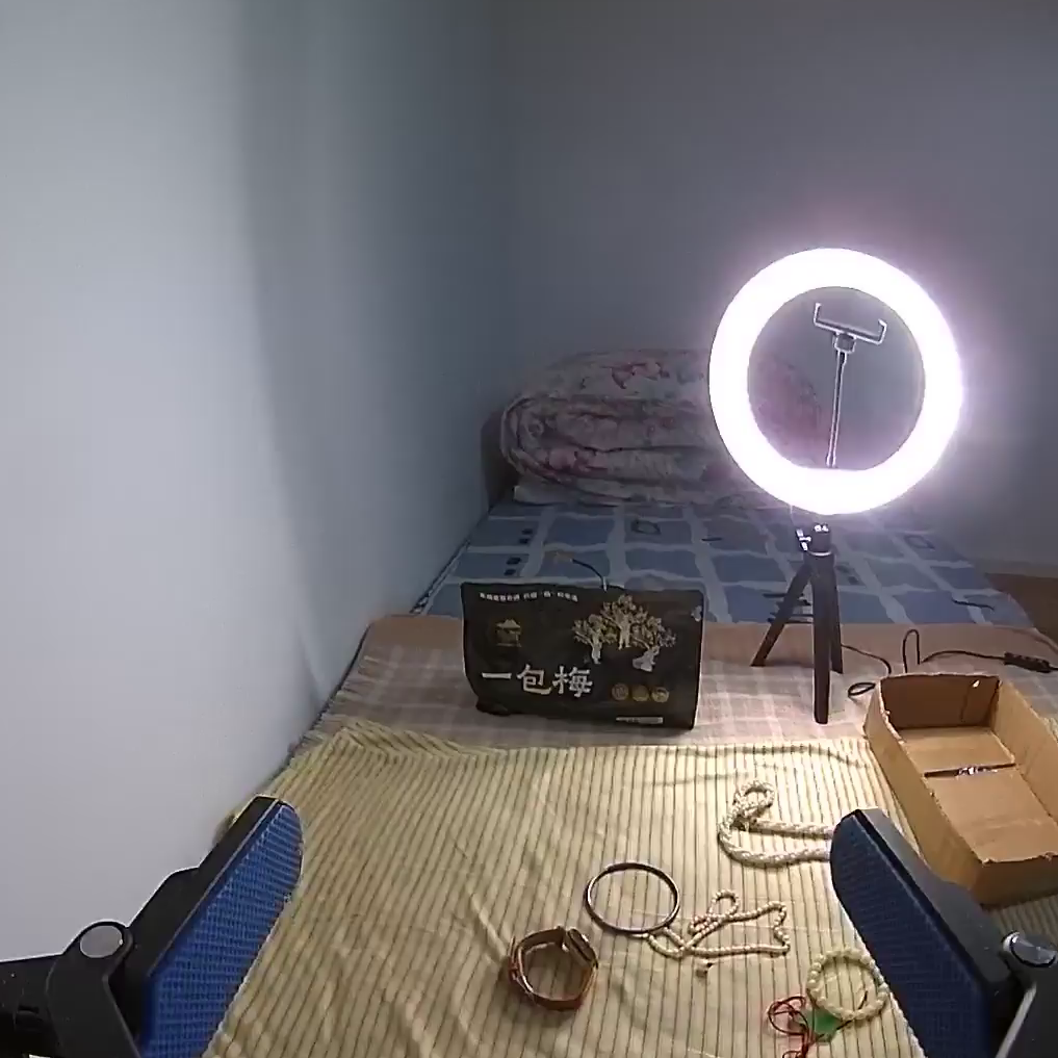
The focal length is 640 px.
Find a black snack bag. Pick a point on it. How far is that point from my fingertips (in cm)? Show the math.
Where the fingertips would meet: at (557, 793), depth: about 13.1 cm
Black snack bag: at (571, 651), depth: about 63.9 cm
Ahead = object depth - fingertip depth = 63.9 - 13.1 = 50.8 cm
Right of the fingertips: about 1.3 cm
Down from the fingertips: about -1.0 cm
Total distance = sqrt(ahead^2 + right^2 + down^2) = sqrt(50.8^2 + 1.3^2 + (-1.0)^2) = 50.8 cm
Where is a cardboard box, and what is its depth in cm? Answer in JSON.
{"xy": [1016, 830], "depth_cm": 45.0}
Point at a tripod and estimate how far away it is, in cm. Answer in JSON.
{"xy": [815, 572], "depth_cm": 64.2}
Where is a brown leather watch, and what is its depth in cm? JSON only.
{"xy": [571, 943], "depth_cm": 39.8}
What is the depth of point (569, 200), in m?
1.54
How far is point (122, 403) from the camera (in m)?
0.36
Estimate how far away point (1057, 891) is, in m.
0.38
